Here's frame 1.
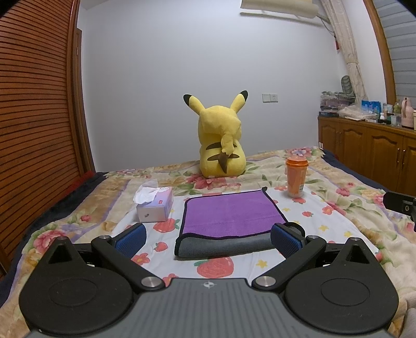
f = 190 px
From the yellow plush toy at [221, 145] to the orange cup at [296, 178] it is 0.419 m.
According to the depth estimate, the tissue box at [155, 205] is 0.554 m from the camera.
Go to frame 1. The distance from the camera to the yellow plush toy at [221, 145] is 0.919 m.
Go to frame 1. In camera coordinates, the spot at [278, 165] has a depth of 1.057 m.
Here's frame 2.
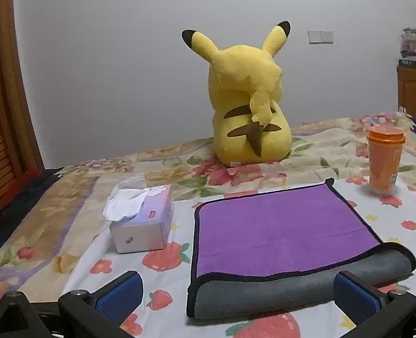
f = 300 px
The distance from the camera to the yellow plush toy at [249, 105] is 0.797 m.
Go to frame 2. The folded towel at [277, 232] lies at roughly 0.475 m from the camera.
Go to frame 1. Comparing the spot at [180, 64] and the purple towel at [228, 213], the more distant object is the spot at [180, 64].
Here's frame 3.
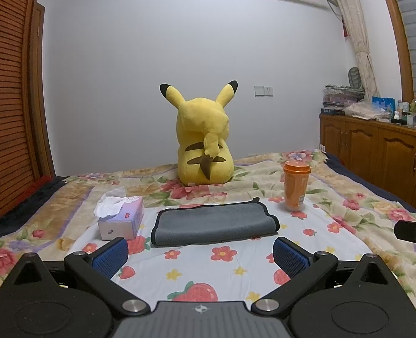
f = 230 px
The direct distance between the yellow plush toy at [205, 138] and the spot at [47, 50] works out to 1.921 m.
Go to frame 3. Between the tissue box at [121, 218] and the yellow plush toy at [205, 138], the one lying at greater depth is the yellow plush toy.
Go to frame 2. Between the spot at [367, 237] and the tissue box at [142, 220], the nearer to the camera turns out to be the spot at [367, 237].
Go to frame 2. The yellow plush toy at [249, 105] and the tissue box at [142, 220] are 0.467 m apart.
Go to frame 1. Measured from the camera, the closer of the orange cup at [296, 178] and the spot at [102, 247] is the spot at [102, 247].
